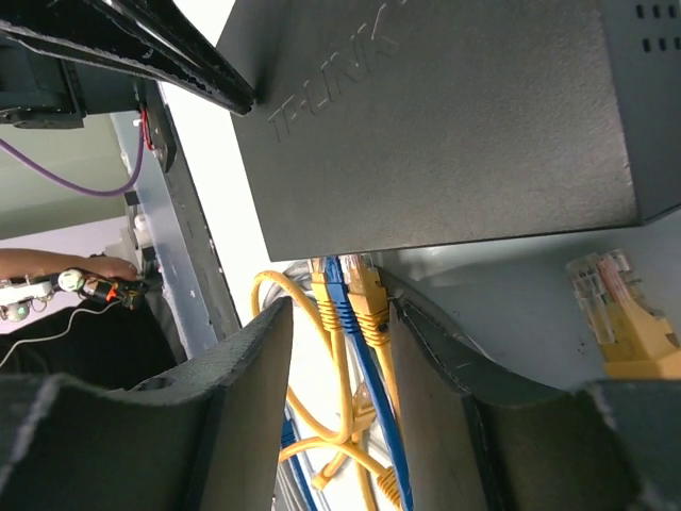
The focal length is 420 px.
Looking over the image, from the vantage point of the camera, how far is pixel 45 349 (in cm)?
87.2

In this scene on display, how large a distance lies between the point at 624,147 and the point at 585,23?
2.0 centimetres

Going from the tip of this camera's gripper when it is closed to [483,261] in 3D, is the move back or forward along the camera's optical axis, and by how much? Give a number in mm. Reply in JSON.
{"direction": "back", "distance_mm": 29}

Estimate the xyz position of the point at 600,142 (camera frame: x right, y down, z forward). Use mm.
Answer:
(40, -18, 64)

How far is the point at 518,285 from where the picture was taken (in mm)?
112

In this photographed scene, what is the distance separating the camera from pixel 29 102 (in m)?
0.37

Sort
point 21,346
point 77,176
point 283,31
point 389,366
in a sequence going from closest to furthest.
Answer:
1. point 283,31
2. point 389,366
3. point 21,346
4. point 77,176

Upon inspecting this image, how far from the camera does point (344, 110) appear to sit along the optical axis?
0.12 meters

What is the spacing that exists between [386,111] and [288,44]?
0.06 m

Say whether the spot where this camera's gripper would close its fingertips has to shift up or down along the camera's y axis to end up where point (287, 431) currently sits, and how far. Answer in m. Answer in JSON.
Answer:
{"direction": "down", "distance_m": 0.124}

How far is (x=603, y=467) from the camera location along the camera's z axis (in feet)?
0.11

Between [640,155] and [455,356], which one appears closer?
[640,155]

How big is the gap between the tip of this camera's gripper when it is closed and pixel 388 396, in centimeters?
4.7

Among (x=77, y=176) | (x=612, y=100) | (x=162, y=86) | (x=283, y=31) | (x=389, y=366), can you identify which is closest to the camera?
(x=612, y=100)

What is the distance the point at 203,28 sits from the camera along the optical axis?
26.1 cm

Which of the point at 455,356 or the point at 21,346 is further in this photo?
the point at 21,346

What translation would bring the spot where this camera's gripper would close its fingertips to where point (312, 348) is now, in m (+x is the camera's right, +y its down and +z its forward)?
(-0.019, 0.039, 0.108)

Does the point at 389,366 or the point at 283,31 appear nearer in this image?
the point at 283,31

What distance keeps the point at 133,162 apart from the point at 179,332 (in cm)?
35.0

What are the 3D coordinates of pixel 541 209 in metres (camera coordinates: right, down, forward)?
(0.036, -0.009, 0.076)

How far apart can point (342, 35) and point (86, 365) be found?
989mm

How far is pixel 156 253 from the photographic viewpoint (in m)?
0.83

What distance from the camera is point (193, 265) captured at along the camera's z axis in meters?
0.51

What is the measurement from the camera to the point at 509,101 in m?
0.08

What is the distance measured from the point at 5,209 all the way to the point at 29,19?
2.23m

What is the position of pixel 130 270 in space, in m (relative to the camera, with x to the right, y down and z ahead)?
(-0.557, 0.032, 1.071)

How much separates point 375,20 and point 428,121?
3.0cm
